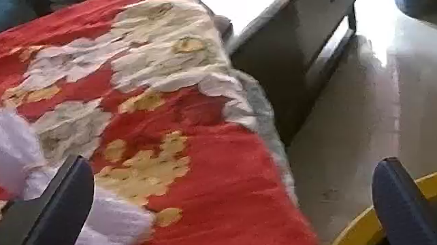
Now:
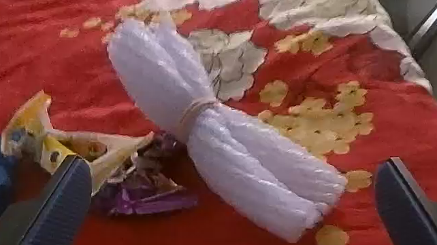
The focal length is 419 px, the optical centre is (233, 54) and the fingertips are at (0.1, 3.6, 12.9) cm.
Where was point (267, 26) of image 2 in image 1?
[114, 91]
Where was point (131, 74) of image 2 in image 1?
out of view
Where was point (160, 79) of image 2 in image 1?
out of view
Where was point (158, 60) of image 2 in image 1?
out of view
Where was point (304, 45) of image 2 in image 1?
[140, 104]
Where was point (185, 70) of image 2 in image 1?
[19, 144]
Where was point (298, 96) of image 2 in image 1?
[133, 150]
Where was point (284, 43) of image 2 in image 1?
[124, 105]
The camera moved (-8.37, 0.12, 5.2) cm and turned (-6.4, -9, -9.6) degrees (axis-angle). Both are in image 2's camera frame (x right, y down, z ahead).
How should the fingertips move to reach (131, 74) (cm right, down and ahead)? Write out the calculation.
Match in image 1: out of view, so can't triangulate
Estimated depth ≈ 22.4 cm
Right of the camera ≈ -5.6 cm
Down from the camera ≈ 1.1 cm
Offset = (right, down, depth) − fingertips = (-5.6, 1.1, 22.4) − (0.1, 3.6, 12.9) = (-5.7, -2.5, 9.5) cm
Is that point where the fingertips would close? no
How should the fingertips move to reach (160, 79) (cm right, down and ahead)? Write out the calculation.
Match in image 1: out of view, so can't triangulate
Estimated depth ≈ 21.6 cm
Right of the camera = (x − centre x) × depth ÷ focal length = (160 − 233) × 21.6 ÷ 419 = -3.8 cm
Down from the camera = (y − centre y) × depth ÷ focal length = (79 − 54) × 21.6 ÷ 419 = 1.3 cm
Offset = (right, down, depth) − fingertips = (-3.8, 1.3, 21.6) − (0.1, 3.6, 12.9) = (-3.9, -2.3, 8.7) cm
Is that point where the fingertips would close? no
